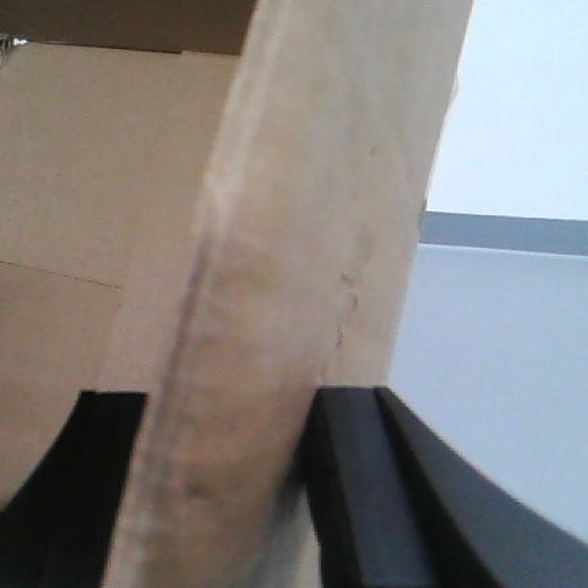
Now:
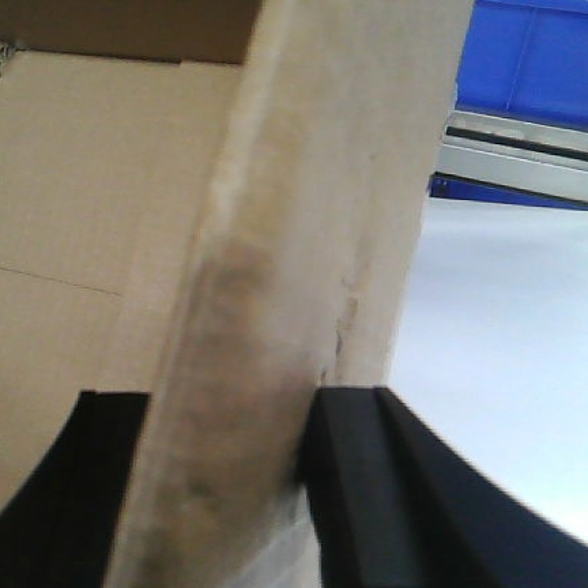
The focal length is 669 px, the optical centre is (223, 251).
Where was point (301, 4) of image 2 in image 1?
moved
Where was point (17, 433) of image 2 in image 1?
[27, 430]
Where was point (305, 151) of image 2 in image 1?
moved
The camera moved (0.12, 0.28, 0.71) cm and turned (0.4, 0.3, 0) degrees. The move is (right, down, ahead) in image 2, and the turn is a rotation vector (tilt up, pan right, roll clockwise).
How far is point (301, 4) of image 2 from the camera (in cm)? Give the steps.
In image 1: it moved, so can't triangulate
Depth by eye ~ 8.2 cm
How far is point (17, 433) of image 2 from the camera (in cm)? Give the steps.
In image 1: (27, 430)
Lens distortion: small
Corrected for the turn = (27, 430) rotated by (-0.4, -0.3, 0) degrees = (23, 435)
Parallax in x = 23 - 17 = 6 px, too small to triangulate
Depth by eye ~ 35.7 cm
